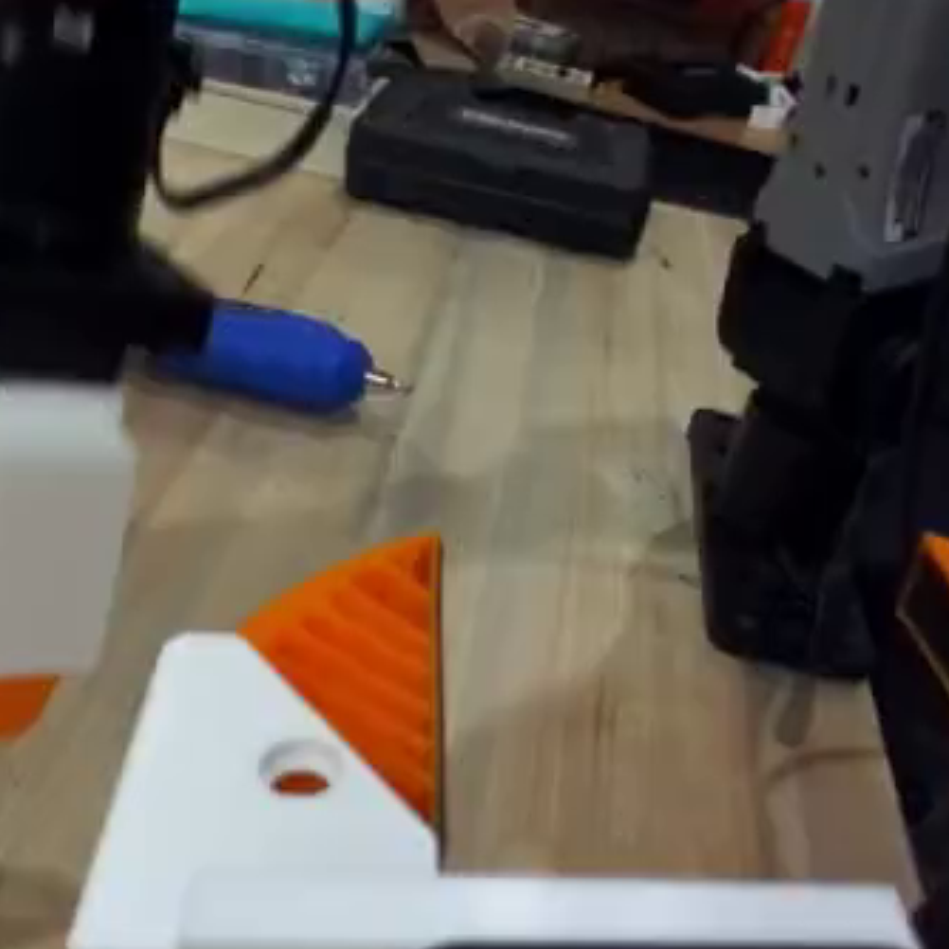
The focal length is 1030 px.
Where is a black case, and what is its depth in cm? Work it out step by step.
Position in the image: (487, 157)
Edge pixels: (353, 122), (648, 193)
Apparent size = √((648 - 353)² + (193 - 122)²) = 303 px
Real size ≈ 22.8 cm
Distance from the camera = focal length · real size / apparent size = 1030 · 22.8 / 303 = 77.5 cm
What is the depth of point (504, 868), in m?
0.333
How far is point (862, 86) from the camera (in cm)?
35.3
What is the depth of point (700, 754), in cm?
38.9
